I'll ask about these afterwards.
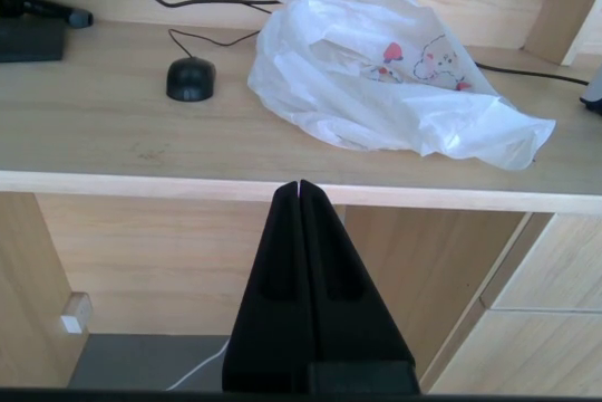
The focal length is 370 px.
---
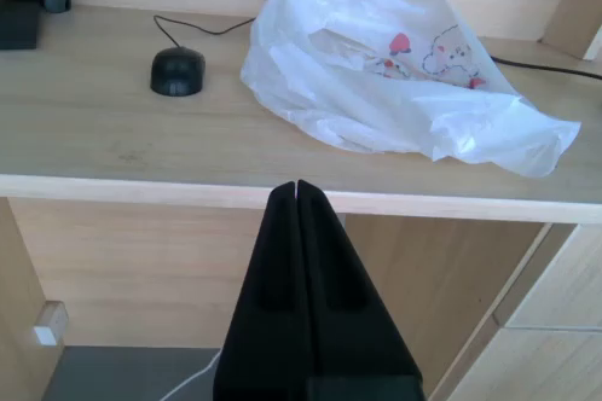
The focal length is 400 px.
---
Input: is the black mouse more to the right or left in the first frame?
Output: left
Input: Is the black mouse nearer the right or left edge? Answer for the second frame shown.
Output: left
